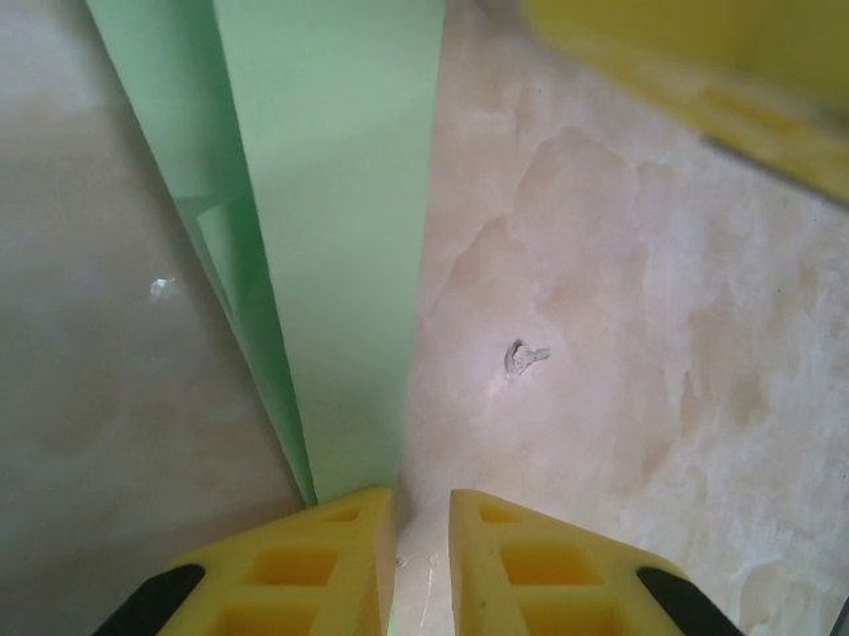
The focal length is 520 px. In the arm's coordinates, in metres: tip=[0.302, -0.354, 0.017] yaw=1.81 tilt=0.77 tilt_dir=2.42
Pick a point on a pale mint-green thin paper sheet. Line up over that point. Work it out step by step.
Pale mint-green thin paper sheet: pixel (163, 43)
Where the gripper would land: (401, 503)
Offset right in the picture ≈ -0.042 m
Offset up in the picture ≈ 0.070 m
Picture right, in the arm's axes = (cos(yaw), sin(yaw)) = (cos(1.81), sin(1.81)) = (-0.237, 0.972)
Picture up, in the arm's axes = (-sin(yaw), cos(yaw)) = (-0.972, -0.237)
Move = offset right * picture right + offset up * picture up = -0.042 * (-0.237, 0.972) + 0.070 * (-0.972, -0.237) = (-0.058, -0.057) m
Target = tip + move = (0.302, -0.354) + (-0.058, -0.057) = (0.244, -0.411) m
Length of the move = sqrt((-0.058)^2 + (-0.057)^2) = 0.081 m
Lined up already (within 0.02 m)? 0.081 >= 0.02, so no
